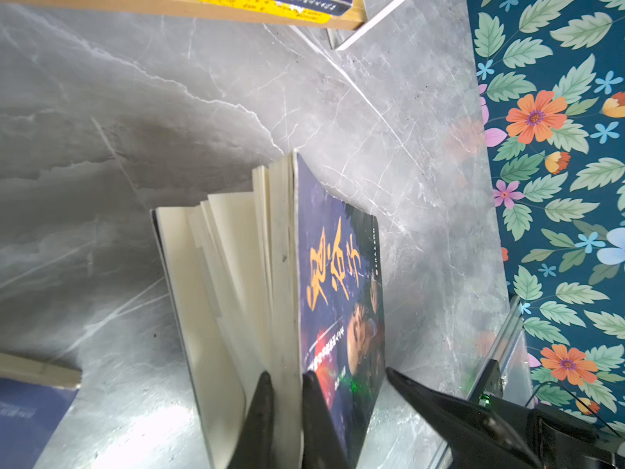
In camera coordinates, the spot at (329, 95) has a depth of 25.1 centimeters.
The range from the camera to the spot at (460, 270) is 43.9 centimeters.
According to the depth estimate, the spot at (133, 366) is 13.2 centimeters from the camera.
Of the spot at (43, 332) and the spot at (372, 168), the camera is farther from the spot at (372, 168).
